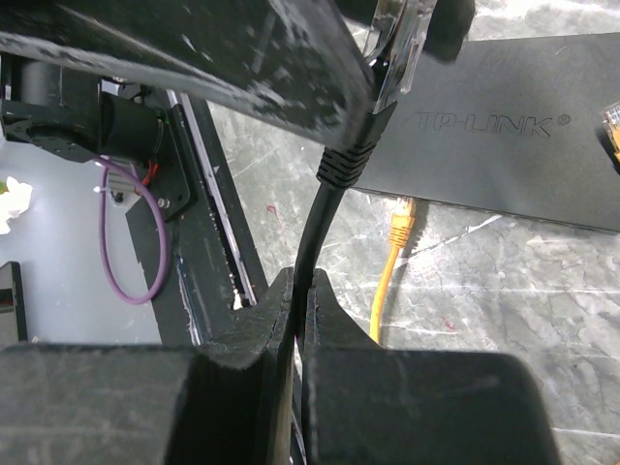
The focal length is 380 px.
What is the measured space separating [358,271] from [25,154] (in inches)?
24.73

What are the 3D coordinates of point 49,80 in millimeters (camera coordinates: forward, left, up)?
(304, 215, 121)

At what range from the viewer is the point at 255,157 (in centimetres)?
35.1

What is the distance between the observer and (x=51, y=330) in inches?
20.84

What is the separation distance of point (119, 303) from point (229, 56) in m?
0.455

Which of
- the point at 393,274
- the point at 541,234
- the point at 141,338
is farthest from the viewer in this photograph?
the point at 141,338

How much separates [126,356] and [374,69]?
0.219 feet

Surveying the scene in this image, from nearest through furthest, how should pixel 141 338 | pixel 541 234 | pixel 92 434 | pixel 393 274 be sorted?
pixel 92 434, pixel 541 234, pixel 393 274, pixel 141 338

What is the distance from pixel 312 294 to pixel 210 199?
29.5cm

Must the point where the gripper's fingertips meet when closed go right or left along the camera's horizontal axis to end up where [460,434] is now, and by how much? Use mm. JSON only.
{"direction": "right", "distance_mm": 17}

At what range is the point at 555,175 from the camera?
200mm

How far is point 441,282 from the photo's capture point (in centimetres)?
25.3

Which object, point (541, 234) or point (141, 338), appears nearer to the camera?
point (541, 234)

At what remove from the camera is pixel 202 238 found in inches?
14.92

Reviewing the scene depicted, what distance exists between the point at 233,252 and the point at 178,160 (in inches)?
4.65

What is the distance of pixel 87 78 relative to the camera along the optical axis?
328 millimetres

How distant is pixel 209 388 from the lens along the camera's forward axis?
38 mm

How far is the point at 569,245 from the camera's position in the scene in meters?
0.216

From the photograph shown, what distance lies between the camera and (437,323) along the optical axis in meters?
0.253

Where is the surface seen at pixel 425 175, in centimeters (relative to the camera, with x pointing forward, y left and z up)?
(23.8, -6.8, 3.4)

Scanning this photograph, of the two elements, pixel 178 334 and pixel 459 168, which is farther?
pixel 178 334

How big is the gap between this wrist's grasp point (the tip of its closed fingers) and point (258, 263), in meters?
0.201

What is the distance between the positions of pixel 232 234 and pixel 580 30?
303mm

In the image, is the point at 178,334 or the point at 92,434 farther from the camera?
the point at 178,334

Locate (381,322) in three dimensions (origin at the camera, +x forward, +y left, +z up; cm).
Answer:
(27.4, -4.6, -6.6)

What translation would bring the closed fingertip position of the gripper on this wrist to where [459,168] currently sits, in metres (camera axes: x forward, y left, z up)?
(0.078, -0.090, 0.056)

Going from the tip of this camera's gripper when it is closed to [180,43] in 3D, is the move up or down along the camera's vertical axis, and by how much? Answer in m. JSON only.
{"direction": "up", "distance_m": 0.050}
